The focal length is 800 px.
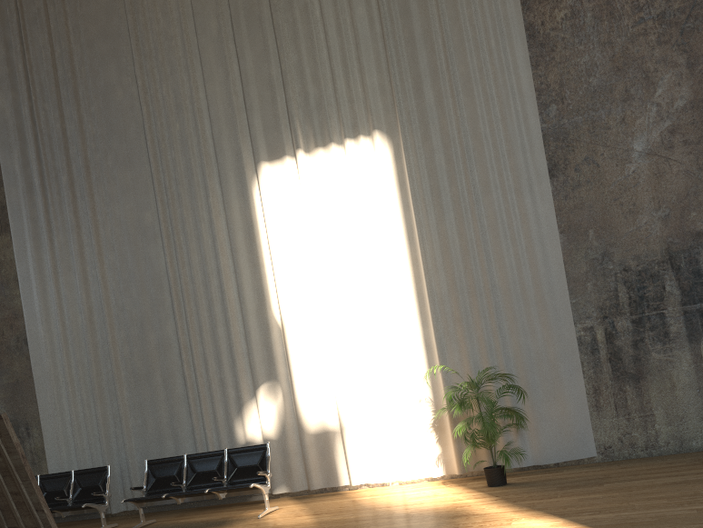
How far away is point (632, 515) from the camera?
6265mm

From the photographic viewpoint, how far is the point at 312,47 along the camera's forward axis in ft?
35.1

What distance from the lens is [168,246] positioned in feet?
36.5

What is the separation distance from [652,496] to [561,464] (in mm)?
2575

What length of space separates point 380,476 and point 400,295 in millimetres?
2307

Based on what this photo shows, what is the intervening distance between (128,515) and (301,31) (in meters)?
7.07

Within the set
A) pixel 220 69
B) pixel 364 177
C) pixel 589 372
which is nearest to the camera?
pixel 589 372

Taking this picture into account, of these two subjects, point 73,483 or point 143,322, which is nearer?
point 73,483

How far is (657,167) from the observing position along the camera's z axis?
947cm

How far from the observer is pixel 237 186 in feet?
35.8

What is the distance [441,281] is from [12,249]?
6.70 m

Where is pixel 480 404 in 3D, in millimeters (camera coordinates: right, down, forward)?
(1572, 1700, 9632)

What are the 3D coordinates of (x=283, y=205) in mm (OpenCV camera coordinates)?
(-891, -747, 10671)

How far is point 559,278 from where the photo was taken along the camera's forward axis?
953cm

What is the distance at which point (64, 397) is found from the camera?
38.0 ft

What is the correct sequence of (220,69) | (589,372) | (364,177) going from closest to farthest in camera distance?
(589,372) < (364,177) < (220,69)

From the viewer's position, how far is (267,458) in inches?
377

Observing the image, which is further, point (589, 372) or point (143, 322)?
point (143, 322)

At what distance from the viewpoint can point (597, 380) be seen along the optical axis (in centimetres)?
943

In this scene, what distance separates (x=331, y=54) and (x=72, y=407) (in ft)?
20.0

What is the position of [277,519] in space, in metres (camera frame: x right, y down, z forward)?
(-0.83, 2.88, 8.74)

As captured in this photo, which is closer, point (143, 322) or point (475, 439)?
point (475, 439)

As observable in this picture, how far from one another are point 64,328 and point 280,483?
4023 millimetres
